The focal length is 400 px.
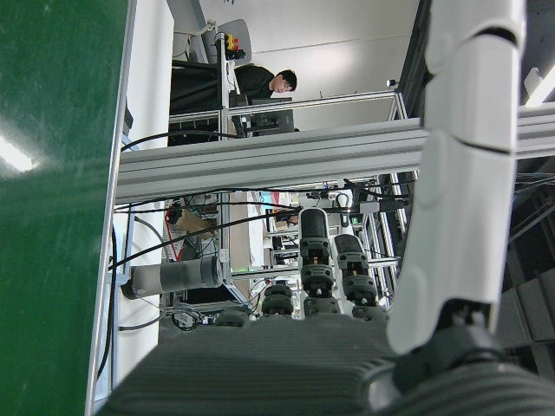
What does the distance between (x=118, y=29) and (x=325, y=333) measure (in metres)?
0.389

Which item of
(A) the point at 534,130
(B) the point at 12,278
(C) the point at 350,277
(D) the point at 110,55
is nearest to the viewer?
(B) the point at 12,278

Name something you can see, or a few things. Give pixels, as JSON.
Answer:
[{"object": "person", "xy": [264, 82]}]

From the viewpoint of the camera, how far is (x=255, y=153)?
0.507 m

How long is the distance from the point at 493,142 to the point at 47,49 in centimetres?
27.9

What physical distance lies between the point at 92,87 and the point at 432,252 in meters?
0.319

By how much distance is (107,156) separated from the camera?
34.3 cm

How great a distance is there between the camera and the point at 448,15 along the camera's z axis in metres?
0.162

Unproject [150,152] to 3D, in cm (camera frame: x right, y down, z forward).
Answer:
(-16.6, -7.6, 52.1)

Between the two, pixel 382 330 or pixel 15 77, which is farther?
pixel 15 77

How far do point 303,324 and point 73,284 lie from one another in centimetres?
20.9

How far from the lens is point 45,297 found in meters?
0.241

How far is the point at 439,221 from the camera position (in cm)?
10.2

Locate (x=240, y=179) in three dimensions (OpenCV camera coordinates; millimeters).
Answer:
(-47, -39, 503)

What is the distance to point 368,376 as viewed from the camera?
94 millimetres

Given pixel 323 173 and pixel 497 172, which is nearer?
pixel 497 172

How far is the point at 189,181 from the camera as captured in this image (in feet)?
1.656

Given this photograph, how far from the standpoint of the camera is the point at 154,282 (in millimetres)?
940
